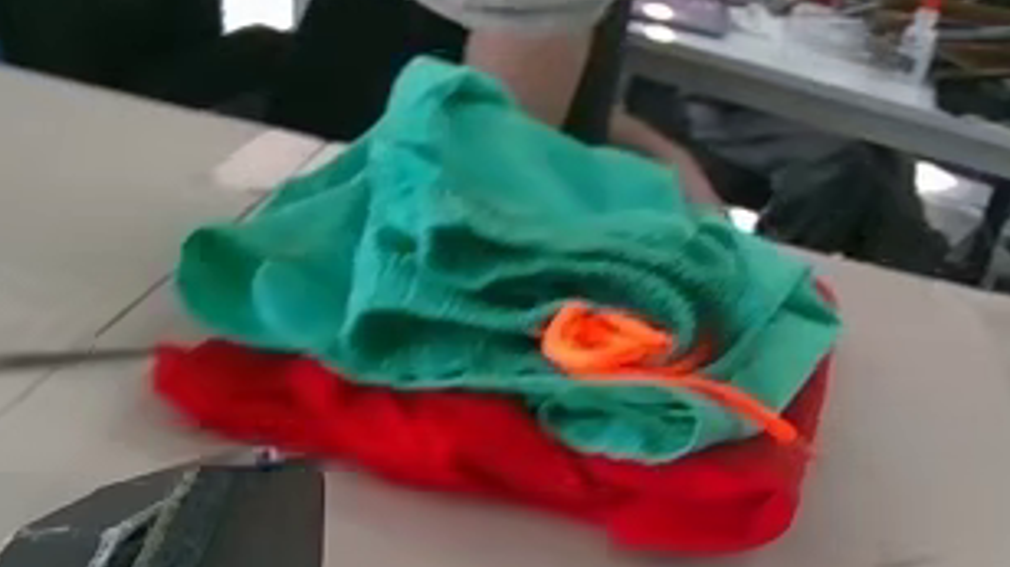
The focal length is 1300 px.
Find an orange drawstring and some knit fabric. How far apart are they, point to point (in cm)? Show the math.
Orange drawstring: at (595, 345), depth ≈ 36.0 cm
Knit fabric: at (411, 263), depth ≈ 36.6 cm
Difference in the image plane ≈ 5.7 cm
Depth difference = 36.6 - 36.0 = 0.6 cm
Straight-line distance = sqrt(difference in the image plane^2 + depth difference^2) = sqrt(5.7^2 + 0.6^2) = 5.7 cm
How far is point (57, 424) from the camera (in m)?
0.363
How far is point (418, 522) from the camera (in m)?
0.352
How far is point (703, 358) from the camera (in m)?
0.388
